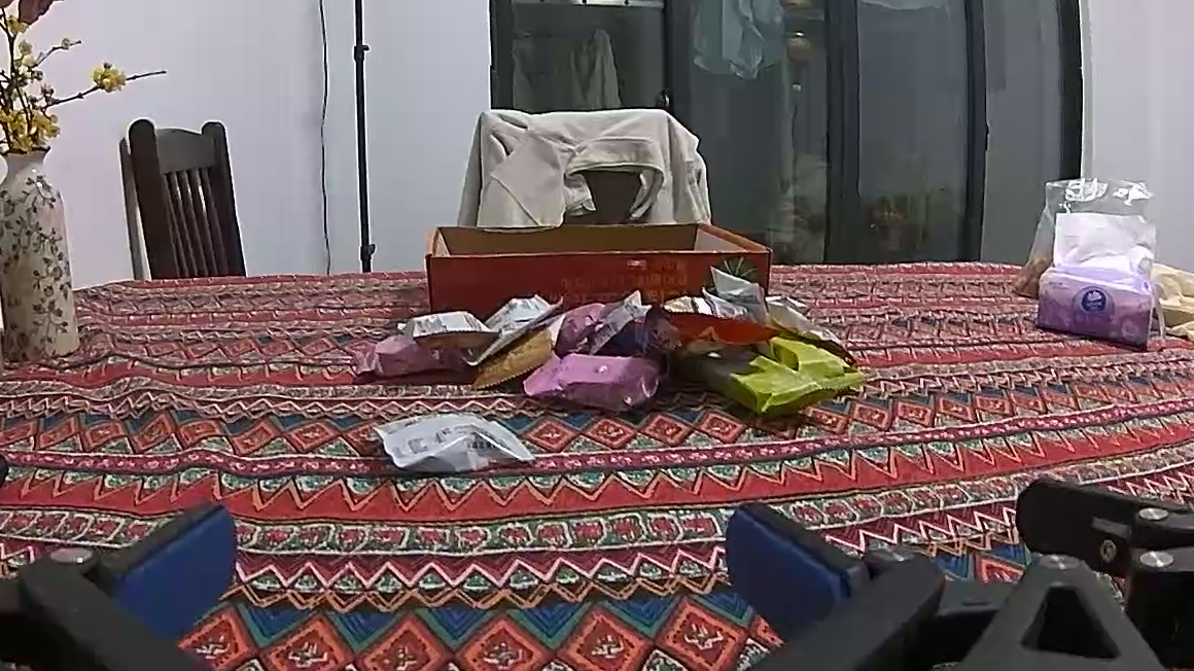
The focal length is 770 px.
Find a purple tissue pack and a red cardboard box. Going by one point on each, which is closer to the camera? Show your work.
Purple tissue pack: at (1087, 301), depth ~ 60.6 cm
Red cardboard box: at (578, 263), depth ~ 69.6 cm
Comparison: 60.6 < 69.6
Closer: purple tissue pack
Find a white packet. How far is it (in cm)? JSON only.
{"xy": [441, 445], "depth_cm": 41.0}
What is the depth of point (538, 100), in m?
2.380
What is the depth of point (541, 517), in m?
0.359
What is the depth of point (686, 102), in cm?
231.9
